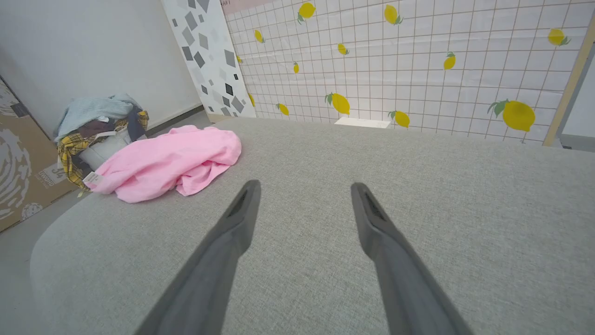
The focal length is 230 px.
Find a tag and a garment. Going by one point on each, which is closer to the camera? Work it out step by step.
Tag: at (94, 178), depth: about 39.7 cm
Garment: at (180, 158), depth: about 34.8 cm
Depths: 34.8 < 39.7
Closer to the camera: garment
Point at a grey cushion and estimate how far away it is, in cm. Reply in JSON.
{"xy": [486, 201], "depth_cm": 22.3}
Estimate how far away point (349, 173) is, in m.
0.300
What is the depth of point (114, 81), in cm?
155.6
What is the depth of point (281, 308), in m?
0.183
